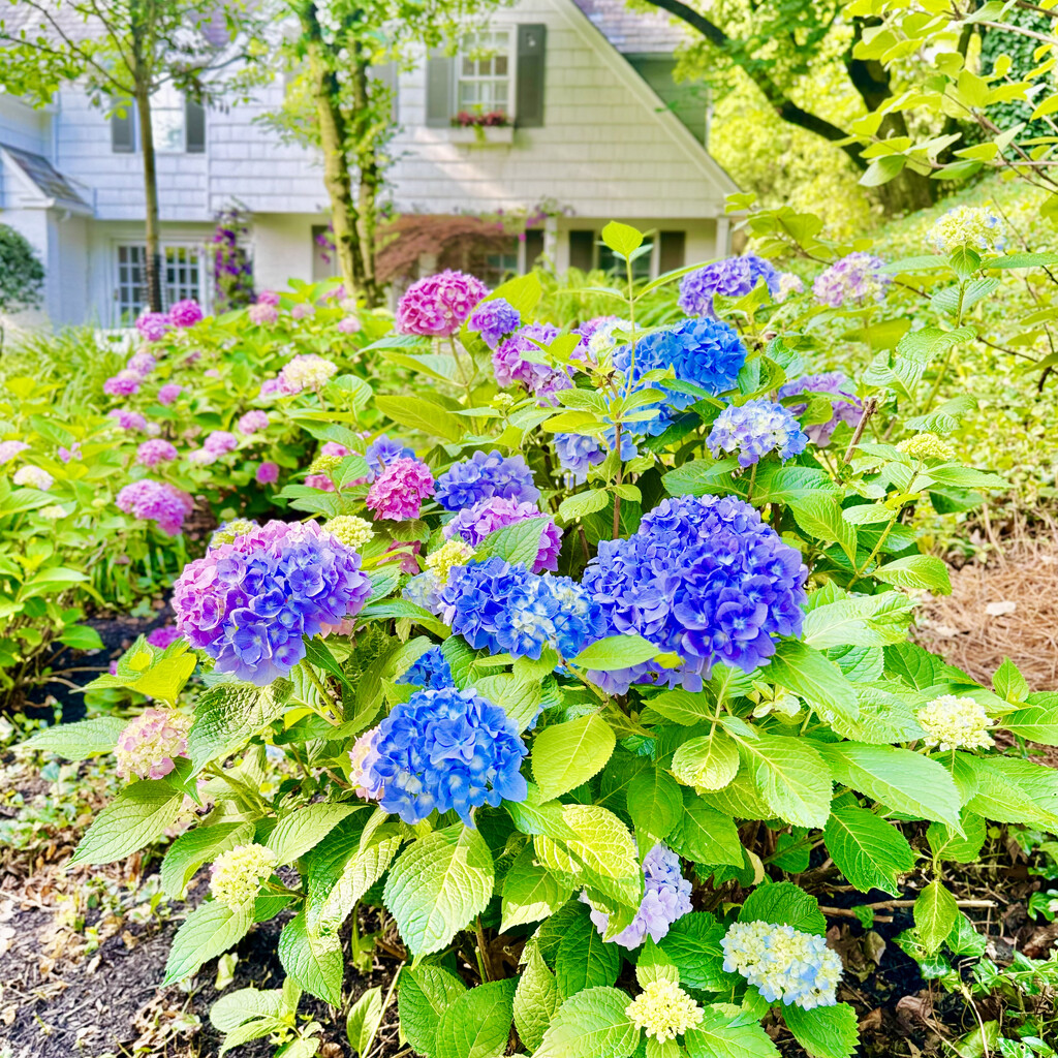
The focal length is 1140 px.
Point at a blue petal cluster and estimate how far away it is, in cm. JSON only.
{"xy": [698, 589], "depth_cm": 106.2}
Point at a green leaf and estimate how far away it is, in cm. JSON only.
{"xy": [439, 887], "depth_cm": 106.5}
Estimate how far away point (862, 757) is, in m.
1.094
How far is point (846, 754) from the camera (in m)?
1.099
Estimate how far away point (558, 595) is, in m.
1.087
